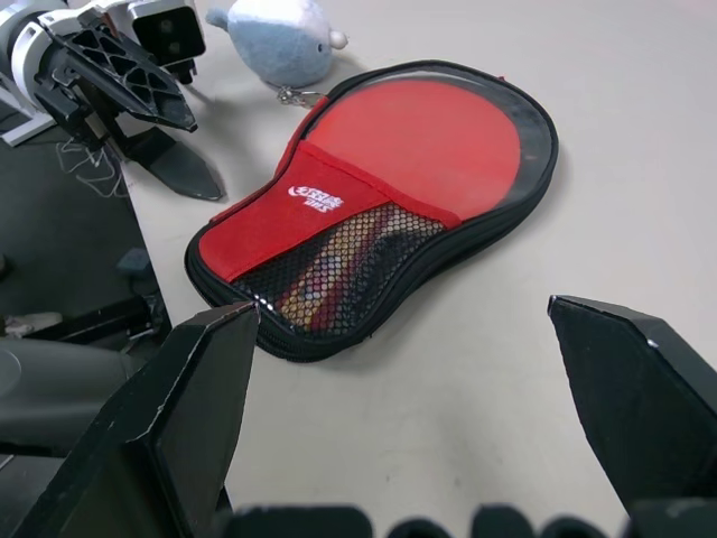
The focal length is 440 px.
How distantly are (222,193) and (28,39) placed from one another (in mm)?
134

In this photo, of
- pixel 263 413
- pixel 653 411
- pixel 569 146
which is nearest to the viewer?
pixel 653 411

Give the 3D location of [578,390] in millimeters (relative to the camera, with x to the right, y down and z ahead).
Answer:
(46, 25, 90)

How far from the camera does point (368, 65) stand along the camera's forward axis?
1.279ft

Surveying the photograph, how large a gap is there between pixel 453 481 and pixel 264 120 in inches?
11.22

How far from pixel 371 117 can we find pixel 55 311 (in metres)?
1.125

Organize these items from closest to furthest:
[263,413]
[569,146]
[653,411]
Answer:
[653,411], [263,413], [569,146]

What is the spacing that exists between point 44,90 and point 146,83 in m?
0.073

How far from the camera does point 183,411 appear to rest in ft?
0.209

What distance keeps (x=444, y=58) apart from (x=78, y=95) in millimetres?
296

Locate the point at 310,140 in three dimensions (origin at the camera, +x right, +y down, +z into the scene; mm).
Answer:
(-29, -90, 311)

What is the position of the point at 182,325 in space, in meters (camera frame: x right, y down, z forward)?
(-0.030, 0.010, 0.078)

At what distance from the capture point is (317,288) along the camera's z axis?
0.229m

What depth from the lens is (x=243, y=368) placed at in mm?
93

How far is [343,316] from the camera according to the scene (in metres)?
0.220

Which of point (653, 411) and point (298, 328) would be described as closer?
point (653, 411)

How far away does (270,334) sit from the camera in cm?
22.1

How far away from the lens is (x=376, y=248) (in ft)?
0.813

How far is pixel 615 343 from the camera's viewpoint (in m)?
0.078

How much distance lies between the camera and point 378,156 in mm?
302

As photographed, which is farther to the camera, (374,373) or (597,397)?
(374,373)

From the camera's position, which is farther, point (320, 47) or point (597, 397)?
point (320, 47)

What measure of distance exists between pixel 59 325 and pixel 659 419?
111.3 centimetres
